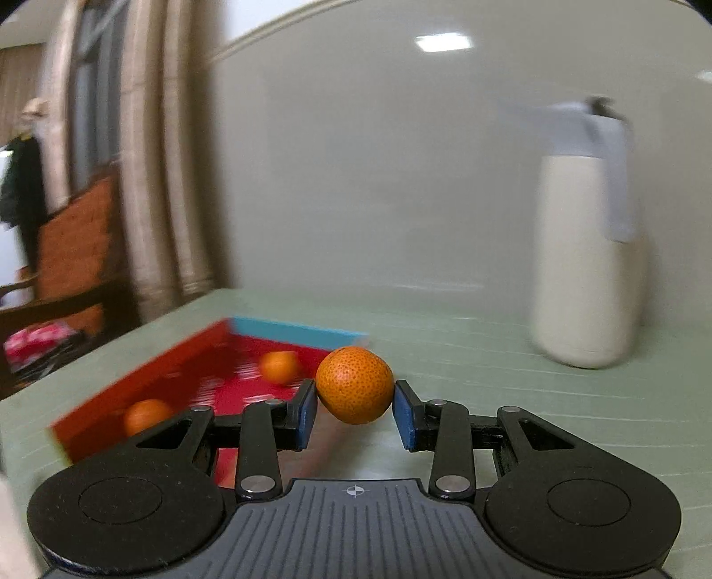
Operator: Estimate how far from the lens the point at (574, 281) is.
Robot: 0.260 meters.
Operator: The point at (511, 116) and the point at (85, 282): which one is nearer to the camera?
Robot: The point at (511, 116).
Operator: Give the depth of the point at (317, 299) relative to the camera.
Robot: 0.567 meters.
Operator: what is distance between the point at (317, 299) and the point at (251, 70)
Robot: 0.478 meters.
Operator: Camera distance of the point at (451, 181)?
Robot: 0.427 meters.
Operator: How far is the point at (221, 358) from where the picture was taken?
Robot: 0.330 meters.
